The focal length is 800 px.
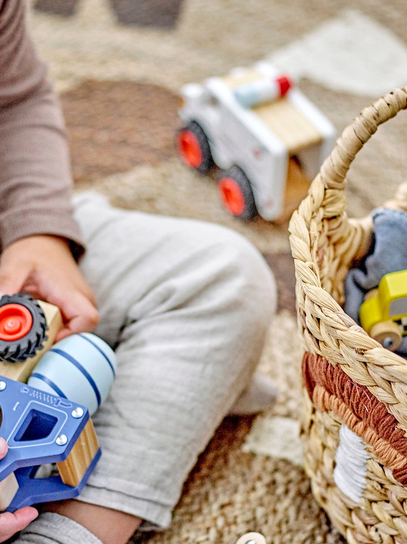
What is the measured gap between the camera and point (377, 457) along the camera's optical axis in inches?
21.9

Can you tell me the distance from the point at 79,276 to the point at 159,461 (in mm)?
175

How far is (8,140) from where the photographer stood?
728 mm

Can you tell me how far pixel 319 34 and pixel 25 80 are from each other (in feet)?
1.73

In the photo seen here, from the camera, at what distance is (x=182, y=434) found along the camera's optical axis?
66cm

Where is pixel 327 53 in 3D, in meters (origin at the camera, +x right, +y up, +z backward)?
(0.17, 0.29, -1.11)

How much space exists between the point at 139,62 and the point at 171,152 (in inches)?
6.3

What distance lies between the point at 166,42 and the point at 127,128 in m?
0.17

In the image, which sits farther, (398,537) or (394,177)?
(394,177)

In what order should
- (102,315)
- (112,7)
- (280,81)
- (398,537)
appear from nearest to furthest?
(398,537)
(102,315)
(280,81)
(112,7)

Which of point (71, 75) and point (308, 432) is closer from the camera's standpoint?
point (308, 432)

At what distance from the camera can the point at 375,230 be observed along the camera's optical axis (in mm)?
700

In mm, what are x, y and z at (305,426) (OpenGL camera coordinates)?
(87, -132, -684)

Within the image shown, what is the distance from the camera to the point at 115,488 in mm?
632

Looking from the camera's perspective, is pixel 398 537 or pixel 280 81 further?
pixel 280 81

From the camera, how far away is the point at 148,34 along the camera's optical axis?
3.72 ft

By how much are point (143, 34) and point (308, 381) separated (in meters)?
0.67

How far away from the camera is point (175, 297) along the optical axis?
0.70 meters

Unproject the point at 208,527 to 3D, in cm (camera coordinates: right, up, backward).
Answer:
(0, -22, -70)

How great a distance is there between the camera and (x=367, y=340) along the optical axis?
0.50 metres

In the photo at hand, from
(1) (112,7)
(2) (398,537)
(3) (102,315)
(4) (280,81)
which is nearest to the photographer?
(2) (398,537)

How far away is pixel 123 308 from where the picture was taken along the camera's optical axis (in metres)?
0.72

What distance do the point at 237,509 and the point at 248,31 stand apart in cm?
70
